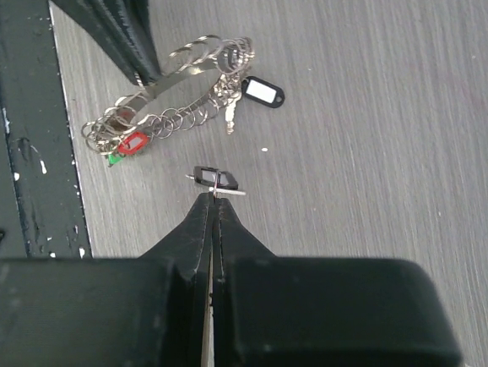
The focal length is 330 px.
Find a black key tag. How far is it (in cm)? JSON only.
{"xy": [257, 90], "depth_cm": 33.4}
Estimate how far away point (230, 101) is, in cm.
33.3
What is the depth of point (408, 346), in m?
0.029
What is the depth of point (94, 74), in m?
0.325
